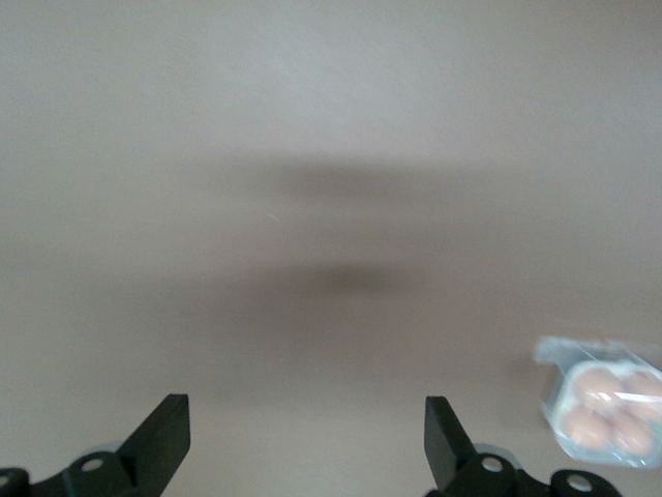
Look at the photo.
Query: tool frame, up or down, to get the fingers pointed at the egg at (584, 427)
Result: It's down.
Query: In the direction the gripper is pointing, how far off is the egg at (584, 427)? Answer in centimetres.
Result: Around 24 centimetres forward.
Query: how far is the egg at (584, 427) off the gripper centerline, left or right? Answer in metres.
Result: 0.27 metres right or so.
